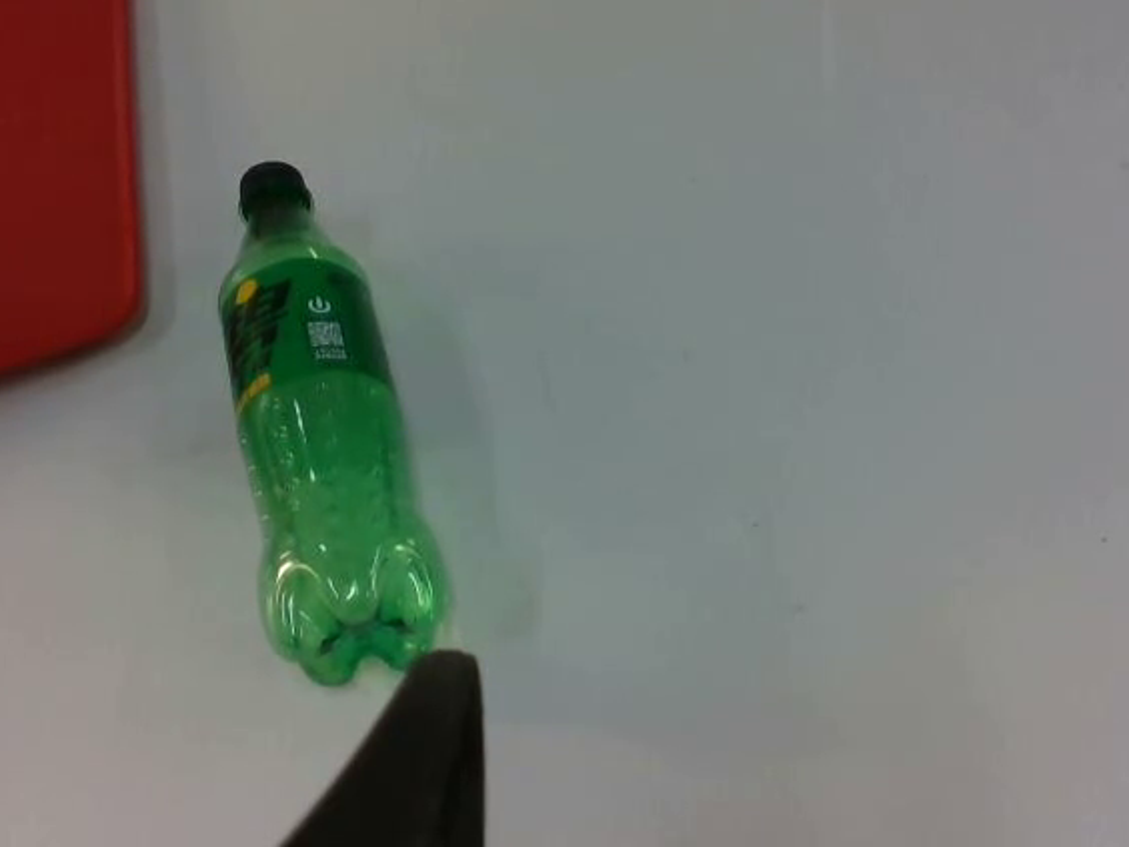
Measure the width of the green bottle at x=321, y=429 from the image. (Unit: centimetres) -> Maybe 5.9 centimetres.
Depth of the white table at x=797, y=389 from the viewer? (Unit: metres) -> I'd say 0.506 metres.
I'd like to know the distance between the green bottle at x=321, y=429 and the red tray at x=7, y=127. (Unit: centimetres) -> About 31.3 centimetres, straight-line.
